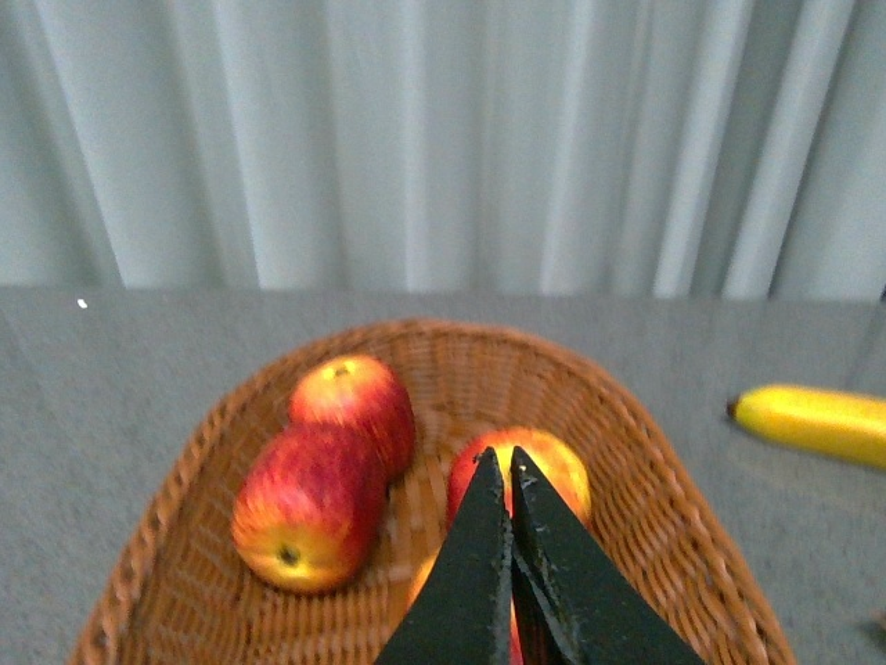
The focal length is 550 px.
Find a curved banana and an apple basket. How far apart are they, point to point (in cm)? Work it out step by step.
Curved banana: pixel (835, 423), depth ≈ 34.9 cm
Apple basket: pixel (183, 601), depth ≈ 21.9 cm
Offset across the image ≈ 35.8 cm
Depth offset = 34.9 - 21.9 = 13.0 cm
Total distance = √(offset across the image² + depth offset²) = √(35.8² + 13.0²) = 38.1 cm
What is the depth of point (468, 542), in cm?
7.3
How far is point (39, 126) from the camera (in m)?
0.551
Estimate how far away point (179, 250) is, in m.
0.590
